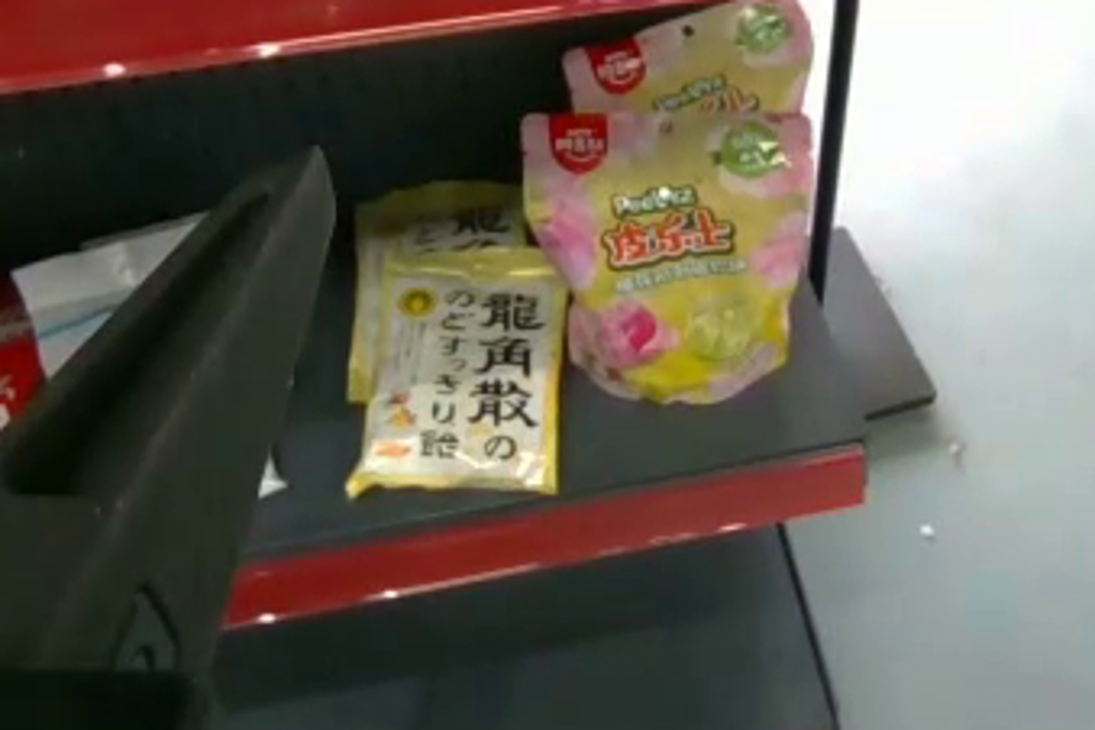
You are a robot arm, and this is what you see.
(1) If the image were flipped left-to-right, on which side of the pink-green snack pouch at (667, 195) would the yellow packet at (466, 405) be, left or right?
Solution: right
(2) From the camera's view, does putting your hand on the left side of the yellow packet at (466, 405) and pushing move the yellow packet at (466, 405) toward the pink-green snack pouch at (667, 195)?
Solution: yes
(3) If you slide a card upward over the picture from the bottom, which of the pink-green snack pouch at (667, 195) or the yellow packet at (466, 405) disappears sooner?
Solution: the yellow packet
